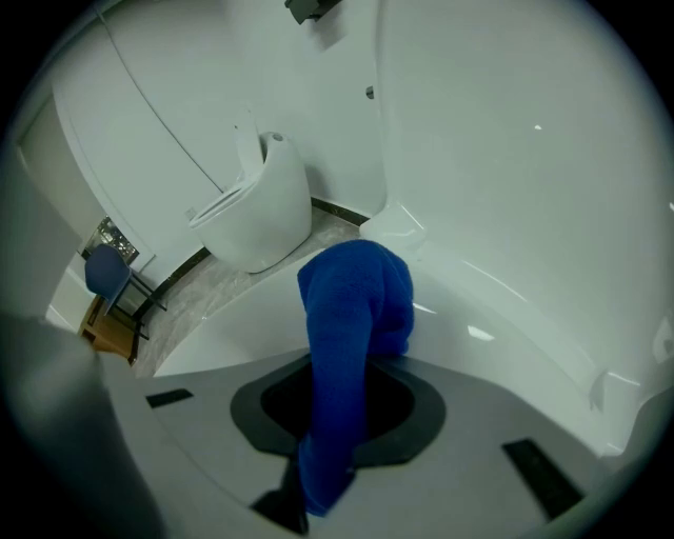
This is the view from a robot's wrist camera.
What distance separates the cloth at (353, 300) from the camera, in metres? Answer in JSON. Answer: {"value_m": 0.076}
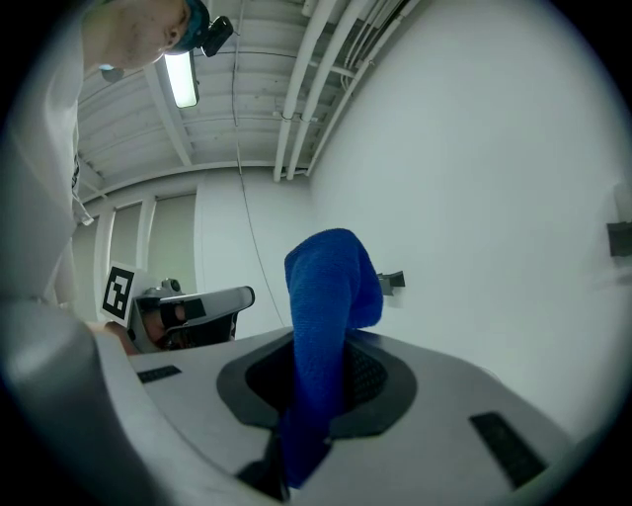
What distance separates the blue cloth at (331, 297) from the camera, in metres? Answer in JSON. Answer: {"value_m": 0.084}
